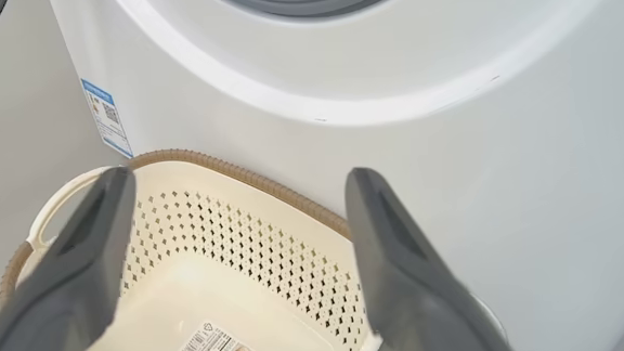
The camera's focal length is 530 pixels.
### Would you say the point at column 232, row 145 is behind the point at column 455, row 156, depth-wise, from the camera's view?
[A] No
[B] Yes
B

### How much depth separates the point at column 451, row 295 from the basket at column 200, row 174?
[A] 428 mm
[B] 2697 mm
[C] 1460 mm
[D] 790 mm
A

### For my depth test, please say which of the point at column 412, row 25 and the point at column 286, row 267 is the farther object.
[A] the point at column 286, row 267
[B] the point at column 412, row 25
A

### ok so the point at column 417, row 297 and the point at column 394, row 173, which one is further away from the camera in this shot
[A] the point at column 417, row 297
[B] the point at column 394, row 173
B

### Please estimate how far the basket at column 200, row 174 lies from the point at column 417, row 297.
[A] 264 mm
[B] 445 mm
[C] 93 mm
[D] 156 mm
B

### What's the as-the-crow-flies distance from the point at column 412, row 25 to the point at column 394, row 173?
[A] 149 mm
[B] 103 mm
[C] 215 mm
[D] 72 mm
B

